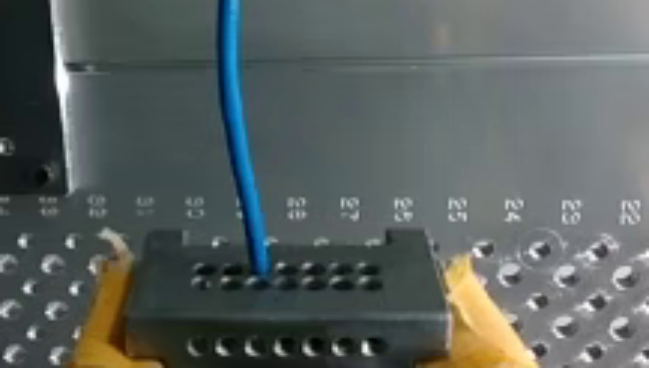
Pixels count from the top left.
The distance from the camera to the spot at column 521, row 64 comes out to 321 millimeters.
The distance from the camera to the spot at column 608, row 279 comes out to 338 millimeters.
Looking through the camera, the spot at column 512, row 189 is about 333 millimeters away.
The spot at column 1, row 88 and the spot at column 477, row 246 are 190 millimeters apart.
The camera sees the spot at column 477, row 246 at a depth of 342 millimeters.
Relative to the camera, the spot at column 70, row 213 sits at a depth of 353 millimeters.
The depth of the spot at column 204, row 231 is 349 millimeters.
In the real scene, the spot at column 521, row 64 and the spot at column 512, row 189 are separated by 46 millimeters, point to point.
